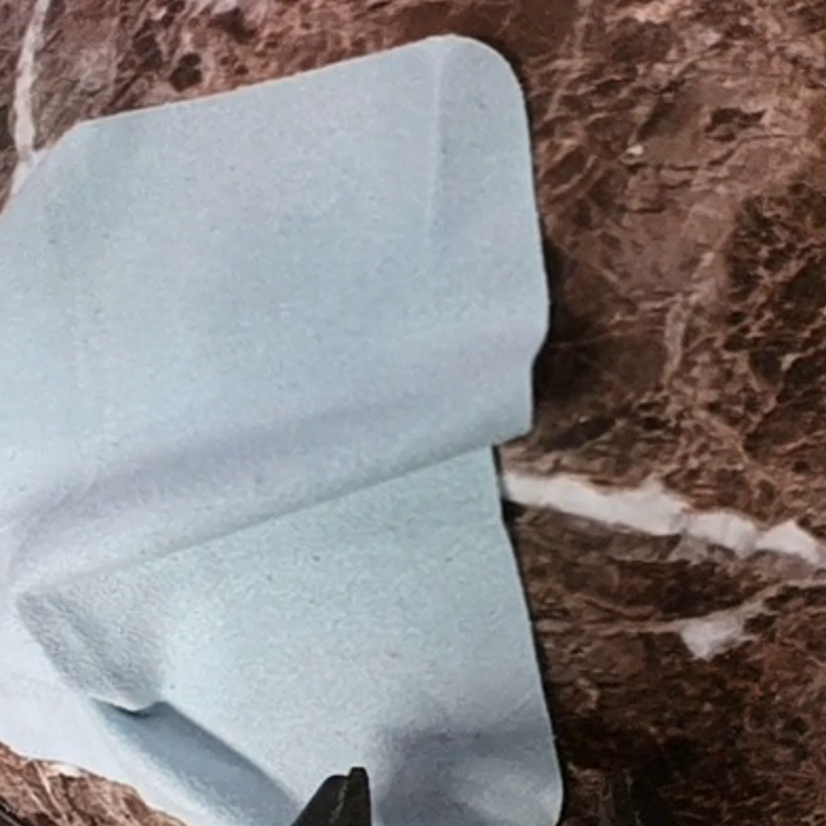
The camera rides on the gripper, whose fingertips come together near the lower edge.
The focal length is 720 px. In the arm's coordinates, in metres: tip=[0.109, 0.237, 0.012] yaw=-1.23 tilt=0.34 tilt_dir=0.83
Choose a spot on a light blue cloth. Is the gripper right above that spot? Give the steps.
Light blue cloth: at (180, 441)
Spot straight below the gripper: (488, 794)
Gap right in the picture ≈ -0.042 m
Gap up in the picture ≈ 0.051 m
Picture right, in the arm's axes = (cos(yaw), sin(yaw)) = (cos(-1.23), sin(-1.23)) = (0.334, -0.942)
Picture up, in the arm's axes = (-sin(yaw), cos(yaw)) = (0.942, 0.334)
Move = gap right · picture right + gap up · picture up = -0.042 · (0.334, -0.942) + 0.051 · (0.942, 0.334) = (0.034, 0.057) m
New position = tip + move = (0.109, 0.237) + (0.034, 0.057) = (0.143, 0.294) m
Distance to move = √(0.034² + 0.057²) = 0.066 m
Lined up (within 0.02 m)? 0.066 ≥ 0.02, so no
